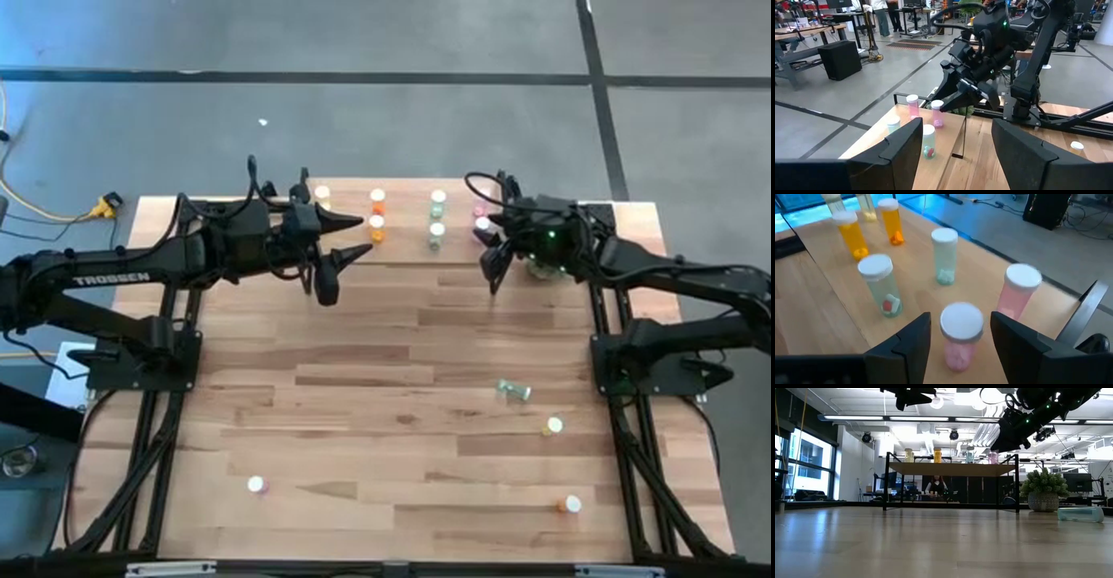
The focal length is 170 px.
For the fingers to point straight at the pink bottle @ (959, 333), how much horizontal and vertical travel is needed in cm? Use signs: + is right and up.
-0.4, -0.2
